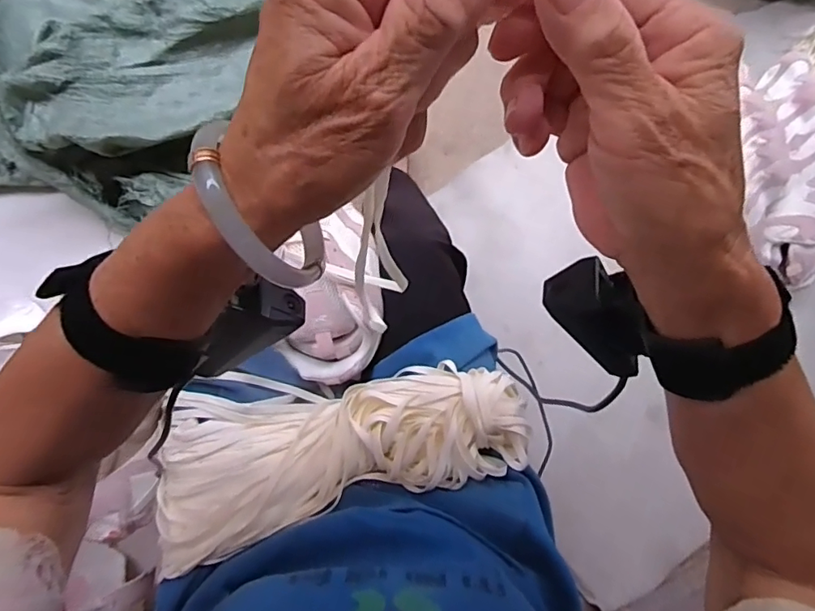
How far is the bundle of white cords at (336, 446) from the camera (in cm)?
49.9
